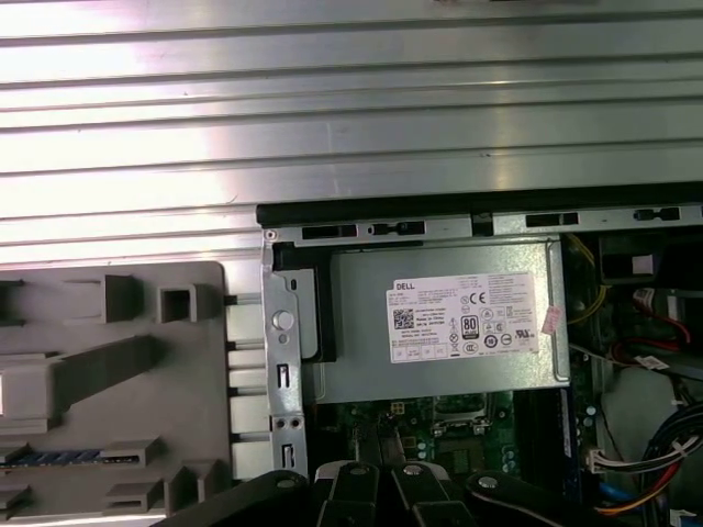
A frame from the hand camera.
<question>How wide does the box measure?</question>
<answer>78 millimeters</answer>
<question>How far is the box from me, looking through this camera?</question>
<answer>223 millimeters</answer>
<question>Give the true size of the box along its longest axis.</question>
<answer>109 millimeters</answer>
